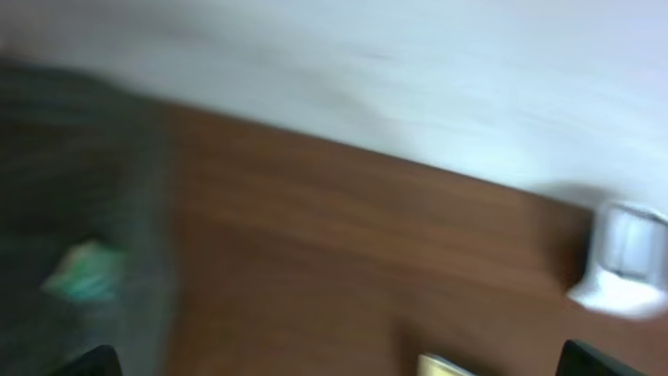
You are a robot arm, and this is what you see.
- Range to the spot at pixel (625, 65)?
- 41 cm.
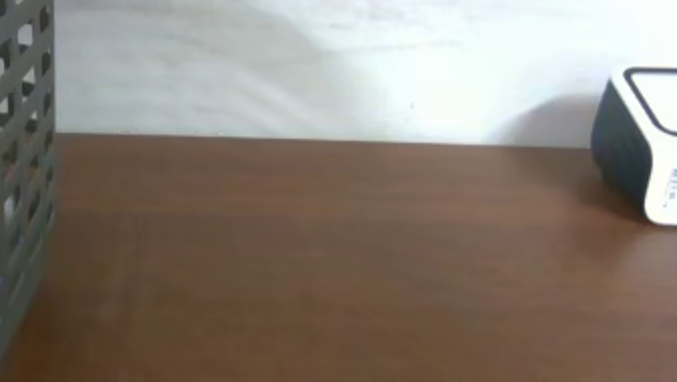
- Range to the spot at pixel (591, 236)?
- 51 cm.
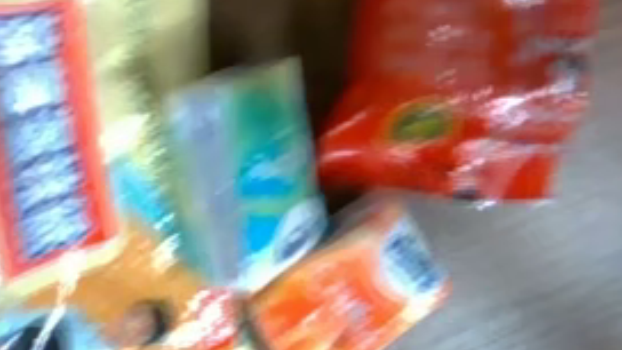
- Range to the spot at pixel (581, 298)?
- 37 cm.
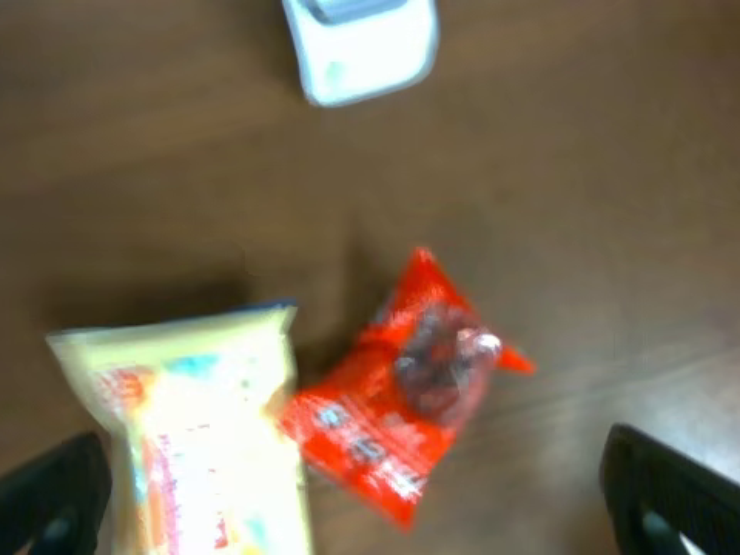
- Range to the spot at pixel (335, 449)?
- 32 cm.
